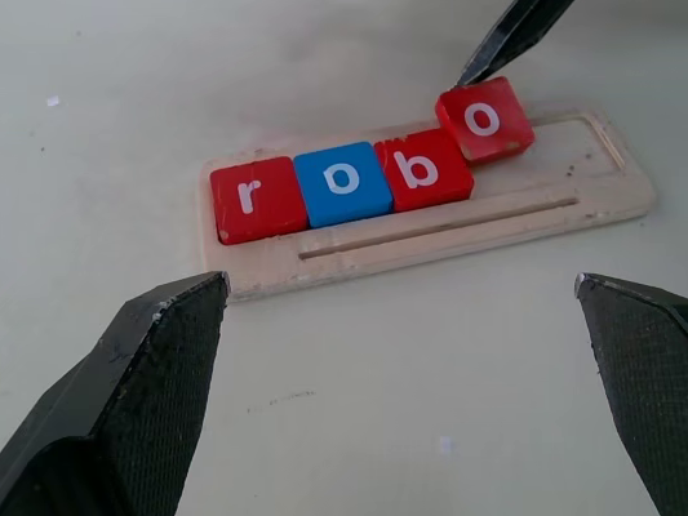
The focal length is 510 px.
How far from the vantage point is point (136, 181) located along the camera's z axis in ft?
0.654

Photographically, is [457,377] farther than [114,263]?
No

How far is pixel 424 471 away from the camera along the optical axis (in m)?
0.144

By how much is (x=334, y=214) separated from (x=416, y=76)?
0.293 feet

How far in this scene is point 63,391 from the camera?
64 millimetres

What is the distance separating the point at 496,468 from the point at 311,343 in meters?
0.066

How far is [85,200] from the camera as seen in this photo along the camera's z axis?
0.638 feet

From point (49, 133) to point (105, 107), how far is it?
0.025 meters

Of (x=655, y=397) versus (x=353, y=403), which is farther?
(x=353, y=403)

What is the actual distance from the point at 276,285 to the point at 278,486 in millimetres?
63

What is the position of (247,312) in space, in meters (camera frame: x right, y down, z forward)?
(-0.032, 0.018, 0.170)

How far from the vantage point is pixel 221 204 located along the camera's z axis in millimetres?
183

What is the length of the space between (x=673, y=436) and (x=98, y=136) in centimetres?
21.8

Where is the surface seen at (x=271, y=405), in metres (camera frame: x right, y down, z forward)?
(-0.022, 0.044, 0.153)

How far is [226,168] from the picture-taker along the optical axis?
0.191 meters

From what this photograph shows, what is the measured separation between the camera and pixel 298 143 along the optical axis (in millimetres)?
209

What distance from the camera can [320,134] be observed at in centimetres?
21.1

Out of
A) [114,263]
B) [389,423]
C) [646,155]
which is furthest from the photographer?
[646,155]

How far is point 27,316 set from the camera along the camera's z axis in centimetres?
16.9

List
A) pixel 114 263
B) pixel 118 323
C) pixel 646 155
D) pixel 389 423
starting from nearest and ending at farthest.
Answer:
1. pixel 118 323
2. pixel 389 423
3. pixel 114 263
4. pixel 646 155

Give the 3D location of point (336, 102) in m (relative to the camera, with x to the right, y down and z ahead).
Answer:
(-0.003, -0.068, 0.220)

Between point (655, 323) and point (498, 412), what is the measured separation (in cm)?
8.4

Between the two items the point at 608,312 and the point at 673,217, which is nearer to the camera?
the point at 608,312
